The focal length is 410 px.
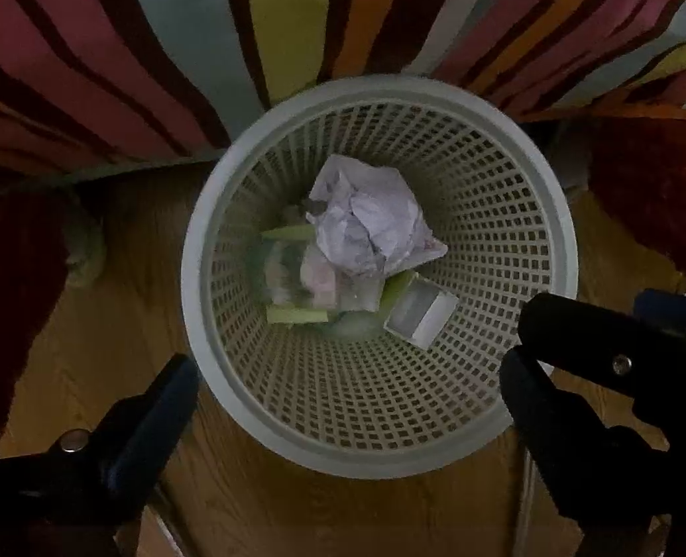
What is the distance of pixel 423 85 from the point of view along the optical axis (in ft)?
0.69

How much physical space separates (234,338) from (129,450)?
7.00 inches

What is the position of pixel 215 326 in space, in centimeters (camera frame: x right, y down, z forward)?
(-7.1, 2.7, 21.9)

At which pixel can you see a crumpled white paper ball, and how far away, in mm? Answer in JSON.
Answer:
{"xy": [368, 226], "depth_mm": 322}

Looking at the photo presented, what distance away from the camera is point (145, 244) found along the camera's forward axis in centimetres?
42.3

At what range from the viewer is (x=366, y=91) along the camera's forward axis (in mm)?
206

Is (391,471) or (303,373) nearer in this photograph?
(391,471)

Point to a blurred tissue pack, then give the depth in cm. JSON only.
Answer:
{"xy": [299, 279], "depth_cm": 31.8}

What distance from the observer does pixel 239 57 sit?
0.503 feet

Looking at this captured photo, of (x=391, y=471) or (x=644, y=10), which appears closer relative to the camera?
(x=644, y=10)

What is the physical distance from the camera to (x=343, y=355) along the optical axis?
0.40m

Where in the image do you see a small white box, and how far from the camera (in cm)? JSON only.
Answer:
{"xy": [421, 315], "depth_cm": 36.9}

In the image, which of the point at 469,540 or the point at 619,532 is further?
the point at 469,540

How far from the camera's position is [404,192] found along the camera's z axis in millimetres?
327

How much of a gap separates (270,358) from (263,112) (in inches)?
6.77

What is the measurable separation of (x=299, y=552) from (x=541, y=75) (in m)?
0.61

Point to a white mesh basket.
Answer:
(216,232)

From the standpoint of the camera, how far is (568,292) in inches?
9.76

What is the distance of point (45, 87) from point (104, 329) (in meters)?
0.37

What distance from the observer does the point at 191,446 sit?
17.38 inches

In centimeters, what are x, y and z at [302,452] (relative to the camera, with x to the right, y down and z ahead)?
(-2.4, 10.3, 22.6)
